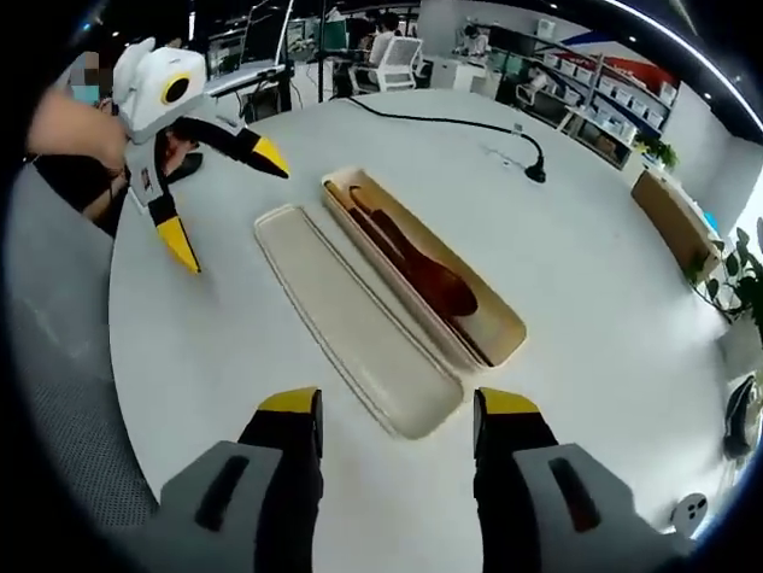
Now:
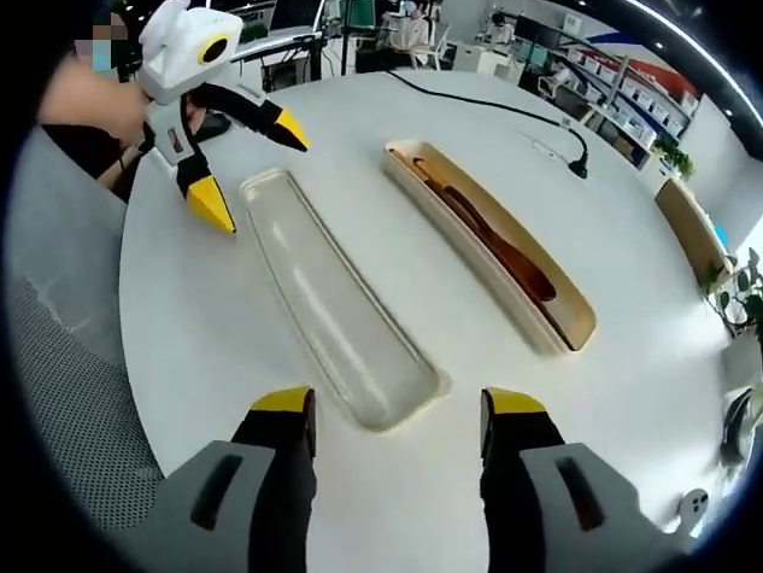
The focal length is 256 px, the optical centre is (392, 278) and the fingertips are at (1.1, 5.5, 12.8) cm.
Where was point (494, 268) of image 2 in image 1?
[407, 289]
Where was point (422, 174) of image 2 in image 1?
[352, 203]
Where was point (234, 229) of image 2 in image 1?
[199, 269]
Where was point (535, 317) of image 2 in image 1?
[448, 336]
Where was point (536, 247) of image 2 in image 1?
[458, 262]
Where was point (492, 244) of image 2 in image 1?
[410, 264]
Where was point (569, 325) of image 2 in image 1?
[491, 339]
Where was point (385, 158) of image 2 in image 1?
[322, 191]
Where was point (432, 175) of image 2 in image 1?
[363, 202]
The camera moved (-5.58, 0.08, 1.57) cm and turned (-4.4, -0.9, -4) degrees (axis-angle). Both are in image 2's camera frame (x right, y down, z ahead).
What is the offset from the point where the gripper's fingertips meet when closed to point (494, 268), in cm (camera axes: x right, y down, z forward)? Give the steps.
Match in image 1: (407, 289)
Lens distortion: too large to triangulate
Depth ≈ 16.3 cm
Right of the camera ≈ 6.9 cm
Down from the camera ≈ -0.7 cm
From the fingertips = (right, down, depth) - fingertips = (6.9, -0.7, 16.3) - (1.1, 5.5, 12.8) = (5.8, -6.2, 3.5) cm
Would closing now pinch that exact spot? no
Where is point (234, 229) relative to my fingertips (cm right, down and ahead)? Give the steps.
Match in image 1: (199, 269)
Lens distortion: too large to triangulate
Depth ≈ 15.9 cm
Right of the camera ≈ -11.6 cm
Down from the camera ≈ -3.6 cm
From the fingertips = (right, down, depth) - fingertips = (-11.6, -3.6, 15.9) - (1.1, 5.5, 12.8) = (-12.7, -9.1, 3.1) cm
Would closing now pinch that exact spot? no
